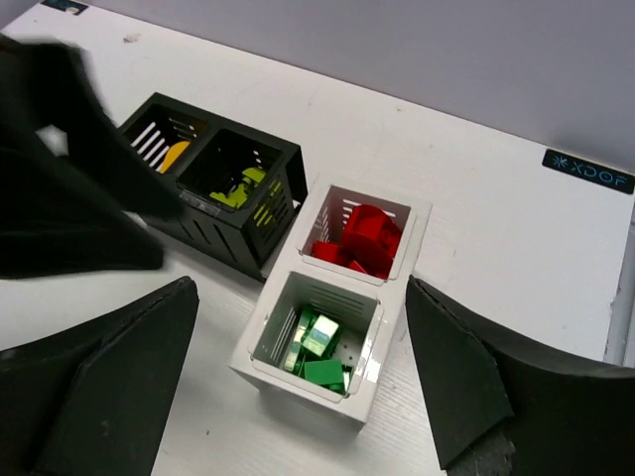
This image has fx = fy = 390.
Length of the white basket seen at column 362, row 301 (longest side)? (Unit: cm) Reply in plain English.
The length of the white basket seen at column 362, row 301 is about 18.7 centimeters.

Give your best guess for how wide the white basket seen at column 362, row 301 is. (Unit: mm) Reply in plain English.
From the image, the width of the white basket seen at column 362, row 301 is estimated at 107 millimeters.

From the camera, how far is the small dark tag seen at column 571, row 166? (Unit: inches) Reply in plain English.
Looking through the camera, the small dark tag seen at column 571, row 166 is about 19.9 inches away.

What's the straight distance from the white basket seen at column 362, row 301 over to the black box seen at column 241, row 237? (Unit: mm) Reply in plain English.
The white basket seen at column 362, row 301 and the black box seen at column 241, row 237 sit about 124 millimeters from each other.

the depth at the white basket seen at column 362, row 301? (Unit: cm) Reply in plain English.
The range from the camera to the white basket seen at column 362, row 301 is 31.2 centimeters.

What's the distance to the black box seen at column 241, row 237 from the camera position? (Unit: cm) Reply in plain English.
The camera sees the black box seen at column 241, row 237 at a depth of 35.3 centimeters.

